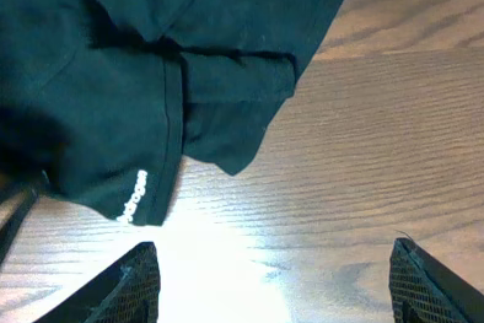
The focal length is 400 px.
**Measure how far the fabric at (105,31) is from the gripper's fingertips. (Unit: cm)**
30.2 cm

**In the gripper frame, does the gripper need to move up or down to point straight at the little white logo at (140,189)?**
down

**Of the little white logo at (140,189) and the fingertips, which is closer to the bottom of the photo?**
the fingertips

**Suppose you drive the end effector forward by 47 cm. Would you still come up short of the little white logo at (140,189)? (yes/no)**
no

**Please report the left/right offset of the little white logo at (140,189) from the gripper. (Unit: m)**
0.112 m to the left

